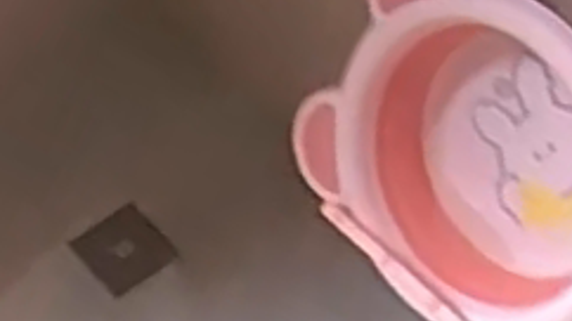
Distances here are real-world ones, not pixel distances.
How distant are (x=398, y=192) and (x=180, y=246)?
413 mm

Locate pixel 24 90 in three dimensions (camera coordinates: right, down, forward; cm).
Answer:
(-28.0, -7.5, 142.1)

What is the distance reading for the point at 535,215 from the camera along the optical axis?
115.6 centimetres

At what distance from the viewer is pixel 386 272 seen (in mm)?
1159

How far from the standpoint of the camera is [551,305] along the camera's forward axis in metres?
1.068

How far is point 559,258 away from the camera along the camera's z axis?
1155 millimetres

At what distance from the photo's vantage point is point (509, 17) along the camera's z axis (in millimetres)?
1022

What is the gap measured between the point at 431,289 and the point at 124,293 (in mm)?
468

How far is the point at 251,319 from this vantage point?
4.814 ft

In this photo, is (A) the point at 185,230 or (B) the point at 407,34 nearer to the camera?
(B) the point at 407,34

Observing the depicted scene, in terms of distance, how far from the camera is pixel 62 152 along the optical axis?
145.5cm

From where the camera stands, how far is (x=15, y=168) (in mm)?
1457

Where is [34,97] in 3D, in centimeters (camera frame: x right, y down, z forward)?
(-27.0, -6.7, 142.1)

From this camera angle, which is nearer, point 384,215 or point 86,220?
point 384,215

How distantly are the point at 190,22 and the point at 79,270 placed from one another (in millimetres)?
348

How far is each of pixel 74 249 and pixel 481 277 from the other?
1.810ft

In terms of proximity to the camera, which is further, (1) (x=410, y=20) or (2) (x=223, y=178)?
(2) (x=223, y=178)

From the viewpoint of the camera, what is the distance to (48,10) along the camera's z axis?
137.5 centimetres

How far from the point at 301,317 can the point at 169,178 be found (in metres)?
0.221

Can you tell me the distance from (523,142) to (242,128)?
0.408 meters

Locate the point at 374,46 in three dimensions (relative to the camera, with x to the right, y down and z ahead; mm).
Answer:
(77, -99, 1146)
